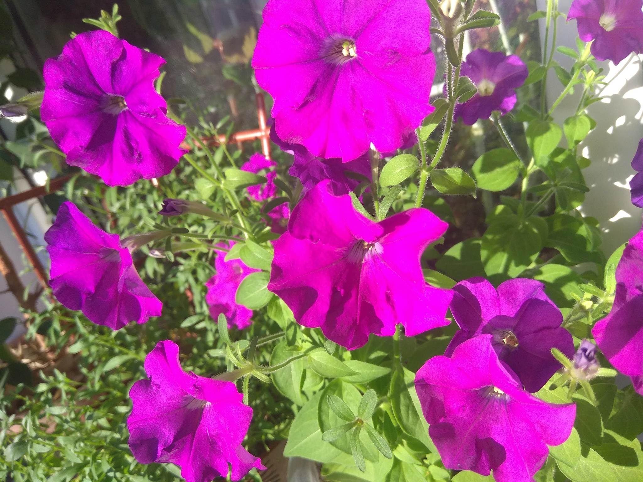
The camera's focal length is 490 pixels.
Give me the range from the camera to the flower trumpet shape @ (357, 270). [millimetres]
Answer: 214
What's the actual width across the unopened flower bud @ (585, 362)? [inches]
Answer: 0.4
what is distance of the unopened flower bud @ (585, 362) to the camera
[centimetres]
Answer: 19.4
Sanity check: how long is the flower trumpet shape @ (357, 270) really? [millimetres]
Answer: 75
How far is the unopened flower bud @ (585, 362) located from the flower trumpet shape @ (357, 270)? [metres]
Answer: 0.098
